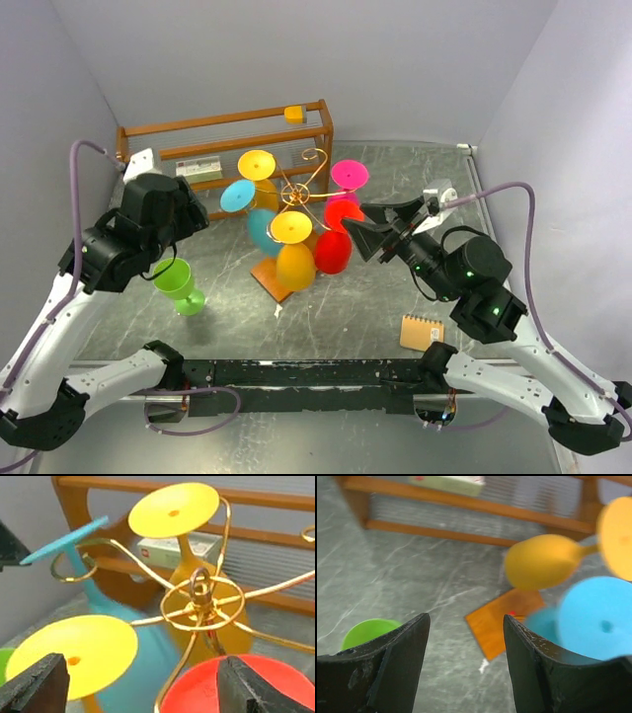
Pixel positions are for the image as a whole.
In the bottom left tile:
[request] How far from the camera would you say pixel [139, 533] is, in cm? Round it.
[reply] The distance from the camera to pixel [139, 533] is 37 centimetres.
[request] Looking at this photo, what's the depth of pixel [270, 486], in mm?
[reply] From the viewpoint of this photo, pixel [270, 486] is 508 millimetres away.
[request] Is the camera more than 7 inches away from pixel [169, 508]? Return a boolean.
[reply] True
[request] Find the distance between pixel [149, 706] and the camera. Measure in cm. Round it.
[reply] The camera sees pixel [149, 706] at a depth of 42 centimetres.
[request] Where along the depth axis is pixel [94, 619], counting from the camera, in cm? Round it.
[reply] From the viewpoint of this photo, pixel [94, 619] is 29 centimetres away.
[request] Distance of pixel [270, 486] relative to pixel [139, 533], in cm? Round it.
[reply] Straight-line distance, pixel [139, 533] to pixel [270, 486]: 20 centimetres.
